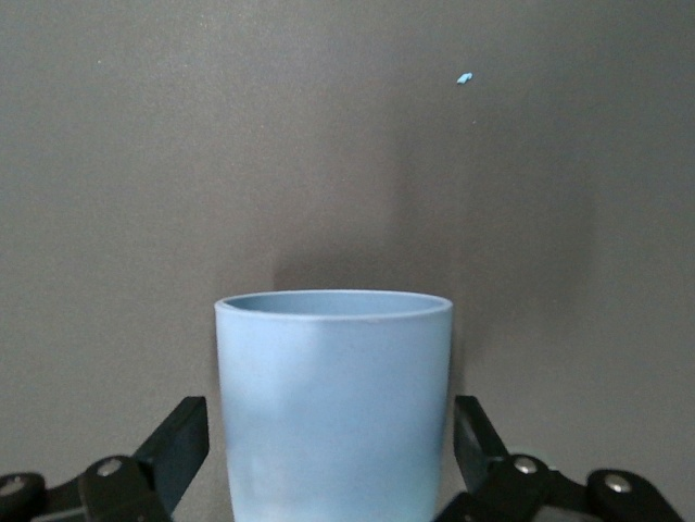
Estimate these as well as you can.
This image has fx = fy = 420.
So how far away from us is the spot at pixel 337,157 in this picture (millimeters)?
Around 188 millimeters.
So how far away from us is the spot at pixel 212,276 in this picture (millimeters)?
Around 183 millimeters.
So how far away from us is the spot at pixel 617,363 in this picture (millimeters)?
Around 183 millimeters.
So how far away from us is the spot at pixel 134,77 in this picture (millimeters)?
Around 189 millimeters.
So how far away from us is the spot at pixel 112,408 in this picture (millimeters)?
Around 177 millimeters.
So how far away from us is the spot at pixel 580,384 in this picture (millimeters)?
Around 182 millimeters.
